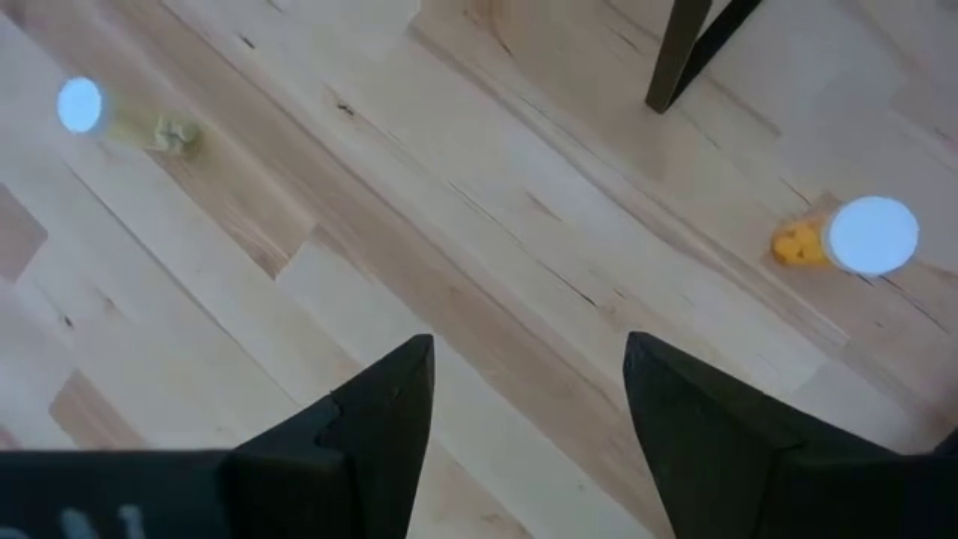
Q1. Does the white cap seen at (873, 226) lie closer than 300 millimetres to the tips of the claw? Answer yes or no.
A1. Yes

